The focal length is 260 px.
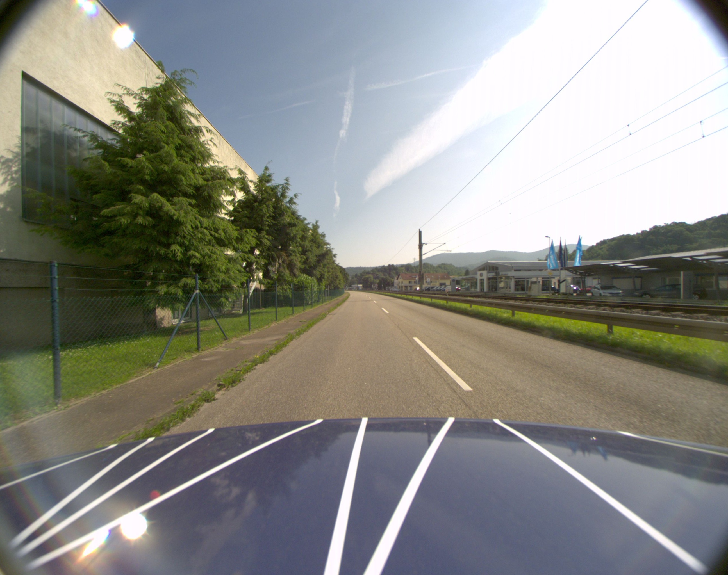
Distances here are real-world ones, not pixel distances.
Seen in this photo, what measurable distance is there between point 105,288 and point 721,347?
15.3m

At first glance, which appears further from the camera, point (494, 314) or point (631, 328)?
point (494, 314)

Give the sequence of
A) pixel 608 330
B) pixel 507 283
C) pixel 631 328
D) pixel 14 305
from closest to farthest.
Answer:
pixel 631 328 < pixel 608 330 < pixel 14 305 < pixel 507 283

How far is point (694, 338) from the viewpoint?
447 centimetres

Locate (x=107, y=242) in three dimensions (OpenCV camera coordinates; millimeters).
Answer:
(-7109, -1329, 7061)

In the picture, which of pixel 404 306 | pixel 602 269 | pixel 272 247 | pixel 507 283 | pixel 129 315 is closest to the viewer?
pixel 129 315

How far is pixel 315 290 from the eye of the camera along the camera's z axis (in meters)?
22.0

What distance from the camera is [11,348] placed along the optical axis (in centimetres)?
644

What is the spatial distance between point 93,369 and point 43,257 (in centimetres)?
467

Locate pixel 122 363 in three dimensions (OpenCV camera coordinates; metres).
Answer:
(-5.24, 1.57, 5.50)

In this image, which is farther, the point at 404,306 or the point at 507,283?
the point at 507,283

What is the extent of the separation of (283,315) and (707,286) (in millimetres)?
36081

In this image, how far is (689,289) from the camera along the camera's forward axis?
2078cm

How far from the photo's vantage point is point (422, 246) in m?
35.3

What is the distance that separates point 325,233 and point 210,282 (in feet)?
99.8

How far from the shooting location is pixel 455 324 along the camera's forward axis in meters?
10.7

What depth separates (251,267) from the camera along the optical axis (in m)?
15.6

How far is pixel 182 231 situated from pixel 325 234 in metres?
30.0

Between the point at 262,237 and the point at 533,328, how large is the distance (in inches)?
518

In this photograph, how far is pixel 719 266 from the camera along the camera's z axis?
66.0 ft

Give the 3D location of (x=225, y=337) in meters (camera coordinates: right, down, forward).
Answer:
(-4.31, 1.47, 7.89)

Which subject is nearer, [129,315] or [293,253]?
[129,315]

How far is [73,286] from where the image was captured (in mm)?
7763
